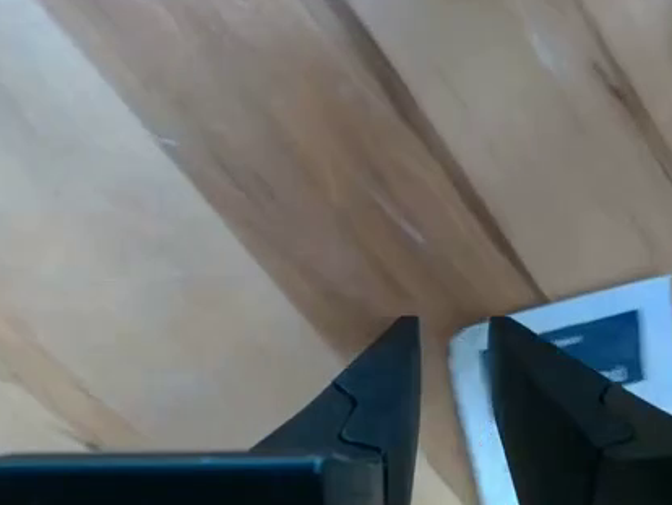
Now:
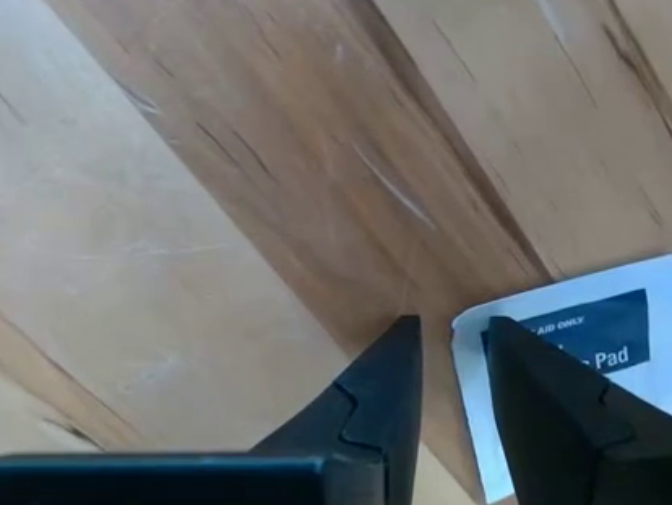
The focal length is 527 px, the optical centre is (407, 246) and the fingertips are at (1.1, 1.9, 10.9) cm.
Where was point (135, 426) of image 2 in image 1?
[146, 437]
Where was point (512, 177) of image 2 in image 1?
[508, 205]
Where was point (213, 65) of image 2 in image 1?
[226, 102]
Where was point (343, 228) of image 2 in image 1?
[346, 250]
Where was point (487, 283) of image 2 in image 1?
[483, 302]
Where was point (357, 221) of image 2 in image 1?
[359, 244]
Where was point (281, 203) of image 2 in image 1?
[288, 228]
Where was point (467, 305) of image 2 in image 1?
[463, 324]
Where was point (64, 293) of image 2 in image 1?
[83, 313]
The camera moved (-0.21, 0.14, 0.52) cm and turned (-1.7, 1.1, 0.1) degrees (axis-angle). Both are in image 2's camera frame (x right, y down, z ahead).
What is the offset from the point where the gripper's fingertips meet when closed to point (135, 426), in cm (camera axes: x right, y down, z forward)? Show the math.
Same point in image 1: (146, 437)
Lens distortion: small
Corrected for the turn = (146, 437) rotated by (1.7, -1.1, -0.1) degrees = (136, 422)
Disparity in y = 422 - 426 = -4 px, too small to triangulate
Depth: about 10.8 cm
Right of the camera = (x - centre x) * depth / focal length = (135 - 407) * 10.8 / 527 = -5.6 cm
Down from the camera = (y - centre y) * depth / focal length = (426 - 246) * 10.8 / 527 = 3.7 cm
Offset = (right, down, depth) - fingertips = (-5.6, 3.7, 10.8) - (1.1, 1.9, 10.9) = (-6.7, 1.8, -0.1) cm
Between the fingers? no
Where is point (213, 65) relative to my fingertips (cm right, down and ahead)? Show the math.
Same point in image 1: (226, 102)
Lens distortion: small
Corrected for the turn = (226, 102) rotated by (1.7, -1.1, -0.1) degrees = (213, 84)
Disparity in y = 84 - 65 = 19 px
Pixels from centre = 84 - 246 = -162 px
Depth = (focal length * move down - pixels from centre * move ahead) / disparity = (527 * 0.14 - (-162) * 0.52) / 19 = (73.78 - (-84.24)) / 19 = 158.02 / 19 = 8.3 cm
Right of the camera = (x - centre x) * depth / focal length = (213 - 407) * 8.3 / 527 = -3.1 cm
Down from the camera = (y - centre y) * depth / focal length = (65 - 246) * 8.3 / 527 = -2.9 cm
Offset = (right, down, depth) - fingertips = (-3.1, -2.9, 8.3) - (1.1, 1.9, 10.9) = (-4.2, -4.8, -2.6) cm
Between the fingers? no
